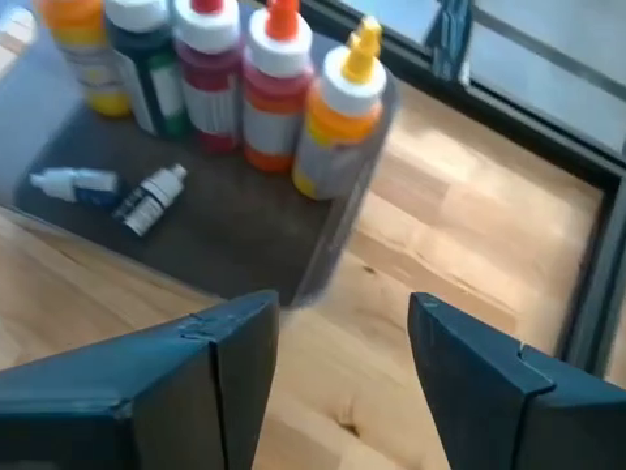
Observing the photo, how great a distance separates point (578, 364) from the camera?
0.242m

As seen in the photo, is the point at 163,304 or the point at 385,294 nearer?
the point at 163,304

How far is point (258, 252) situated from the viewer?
0.822 feet

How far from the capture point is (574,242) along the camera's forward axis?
288 millimetres

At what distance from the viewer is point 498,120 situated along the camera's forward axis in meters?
0.309

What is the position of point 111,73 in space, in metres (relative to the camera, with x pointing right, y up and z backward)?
(-0.113, 0.091, -0.235)

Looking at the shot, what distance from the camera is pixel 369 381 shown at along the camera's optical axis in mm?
235

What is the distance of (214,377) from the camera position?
0.203 feet

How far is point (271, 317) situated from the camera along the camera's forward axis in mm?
96

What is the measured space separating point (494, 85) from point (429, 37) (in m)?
0.064

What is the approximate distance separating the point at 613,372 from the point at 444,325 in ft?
0.768

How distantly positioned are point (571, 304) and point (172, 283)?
0.810 ft

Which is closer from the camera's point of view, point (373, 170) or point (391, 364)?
point (391, 364)

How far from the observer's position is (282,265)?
250 mm

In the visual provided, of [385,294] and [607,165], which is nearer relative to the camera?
[385,294]

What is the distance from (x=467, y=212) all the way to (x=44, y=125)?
0.277 meters

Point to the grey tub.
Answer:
(210, 242)

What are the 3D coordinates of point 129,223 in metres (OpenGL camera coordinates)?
(-0.101, 0.006, -0.231)
